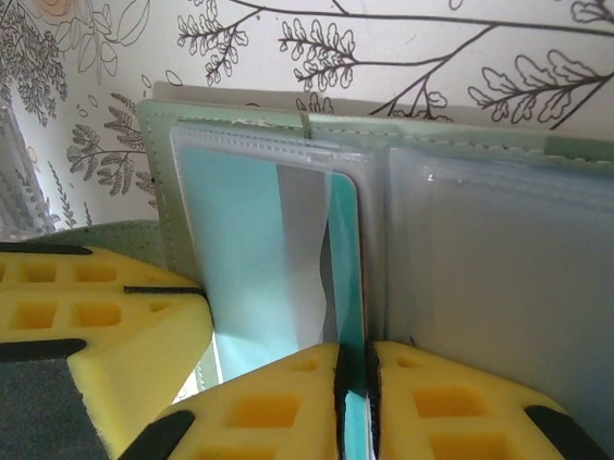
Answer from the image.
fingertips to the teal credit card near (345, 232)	3.2 cm
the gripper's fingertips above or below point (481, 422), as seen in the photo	above
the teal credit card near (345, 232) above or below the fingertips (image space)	above
